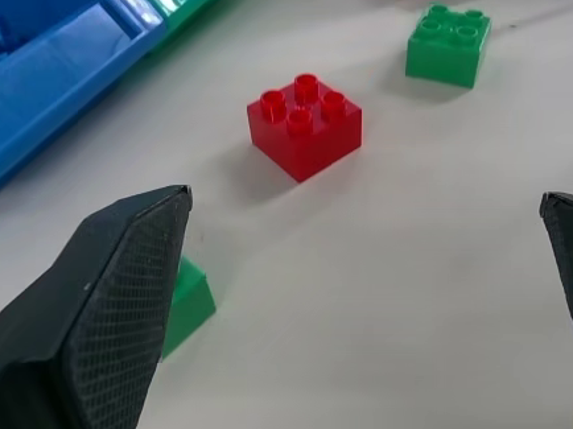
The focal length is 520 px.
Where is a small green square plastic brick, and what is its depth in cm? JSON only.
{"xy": [446, 41], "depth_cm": 22.8}
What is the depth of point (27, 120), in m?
0.183
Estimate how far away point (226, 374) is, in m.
0.140
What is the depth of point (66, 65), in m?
0.195
